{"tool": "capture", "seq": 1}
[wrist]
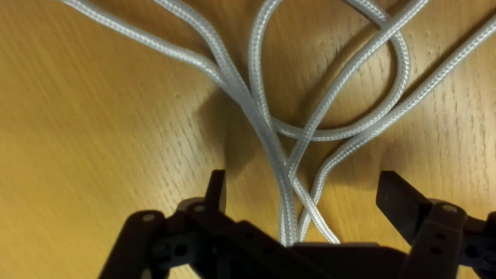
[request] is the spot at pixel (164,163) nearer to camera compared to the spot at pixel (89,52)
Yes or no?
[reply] No.
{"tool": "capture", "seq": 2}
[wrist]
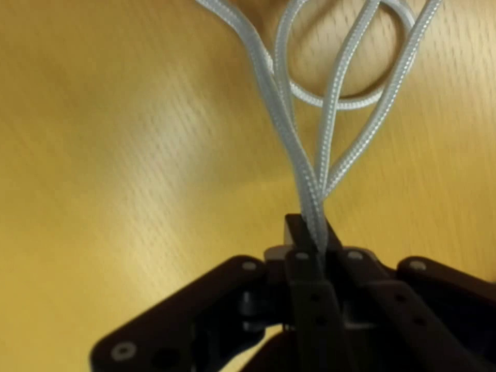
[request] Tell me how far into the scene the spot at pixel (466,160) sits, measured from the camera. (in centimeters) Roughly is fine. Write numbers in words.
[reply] Twenty-four centimetres.
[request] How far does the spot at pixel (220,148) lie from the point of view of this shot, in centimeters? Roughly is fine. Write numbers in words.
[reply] Twenty-four centimetres.
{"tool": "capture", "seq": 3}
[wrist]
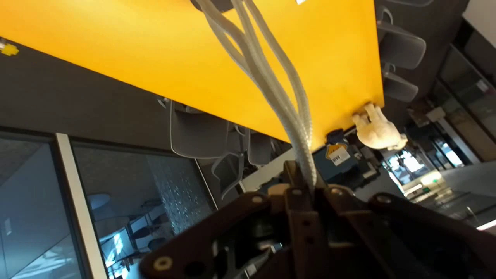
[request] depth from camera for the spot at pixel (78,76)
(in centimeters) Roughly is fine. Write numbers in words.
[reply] Two hundred eleven centimetres.
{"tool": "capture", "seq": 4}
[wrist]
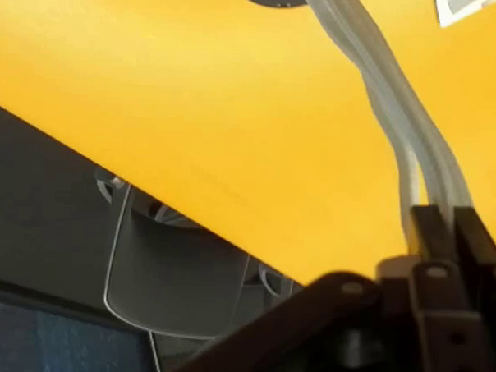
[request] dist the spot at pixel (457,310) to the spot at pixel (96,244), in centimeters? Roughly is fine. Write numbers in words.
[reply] Three hundred sixteen centimetres.
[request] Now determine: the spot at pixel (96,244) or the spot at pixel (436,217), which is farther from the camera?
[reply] The spot at pixel (96,244).
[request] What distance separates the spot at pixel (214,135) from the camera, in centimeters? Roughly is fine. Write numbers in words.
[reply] One hundred twelve centimetres.
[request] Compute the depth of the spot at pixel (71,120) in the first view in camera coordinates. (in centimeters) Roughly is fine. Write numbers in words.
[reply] Sixteen centimetres.
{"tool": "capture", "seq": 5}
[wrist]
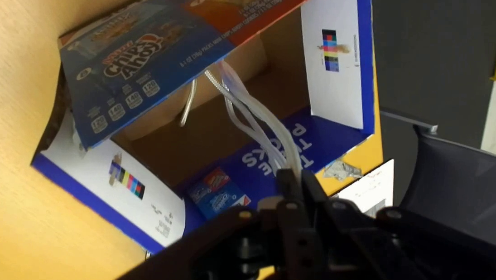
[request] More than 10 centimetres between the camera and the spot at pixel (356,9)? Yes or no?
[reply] Yes.
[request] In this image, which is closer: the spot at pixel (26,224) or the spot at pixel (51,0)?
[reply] The spot at pixel (51,0).
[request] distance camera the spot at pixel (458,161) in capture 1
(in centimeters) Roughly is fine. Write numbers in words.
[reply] Sixteen centimetres.
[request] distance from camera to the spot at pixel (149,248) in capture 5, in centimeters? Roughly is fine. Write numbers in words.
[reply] Twenty-eight centimetres.
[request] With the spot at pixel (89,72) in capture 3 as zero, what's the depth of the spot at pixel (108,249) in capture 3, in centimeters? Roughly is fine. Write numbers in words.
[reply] One hundred sixty-nine centimetres.
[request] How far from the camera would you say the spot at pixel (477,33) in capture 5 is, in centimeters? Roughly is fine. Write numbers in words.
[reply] Two hundred eighteen centimetres.
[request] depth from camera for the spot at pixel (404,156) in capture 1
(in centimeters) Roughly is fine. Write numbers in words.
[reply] Sixteen centimetres.
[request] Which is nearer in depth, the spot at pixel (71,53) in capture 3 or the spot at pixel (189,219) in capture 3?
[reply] The spot at pixel (71,53) in capture 3.
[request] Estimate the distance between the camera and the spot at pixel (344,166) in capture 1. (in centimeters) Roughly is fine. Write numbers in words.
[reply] Seventeen centimetres.
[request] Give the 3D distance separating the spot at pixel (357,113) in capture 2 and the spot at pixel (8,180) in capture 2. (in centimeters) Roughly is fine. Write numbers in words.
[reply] Twenty-three centimetres.
